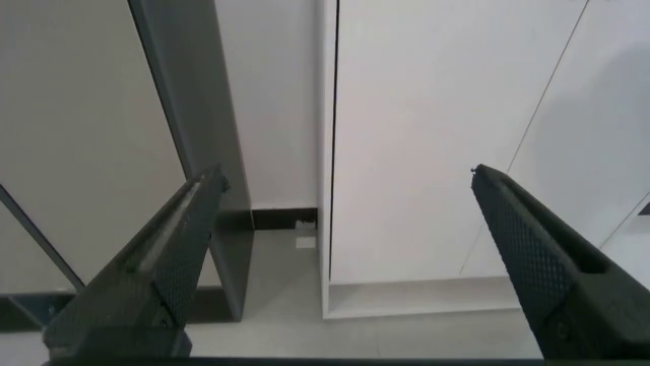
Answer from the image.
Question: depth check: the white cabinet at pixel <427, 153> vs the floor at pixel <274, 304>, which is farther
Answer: The floor

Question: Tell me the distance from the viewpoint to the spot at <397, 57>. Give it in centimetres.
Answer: 34.3 centimetres

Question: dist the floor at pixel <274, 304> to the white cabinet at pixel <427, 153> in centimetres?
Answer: 47.0 centimetres

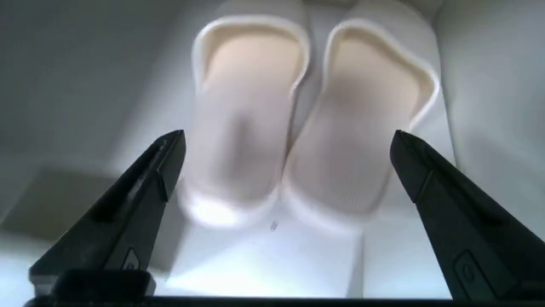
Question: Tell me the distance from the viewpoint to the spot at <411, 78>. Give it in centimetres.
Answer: 21.2 centimetres

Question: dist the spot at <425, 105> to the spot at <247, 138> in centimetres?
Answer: 13.3 centimetres

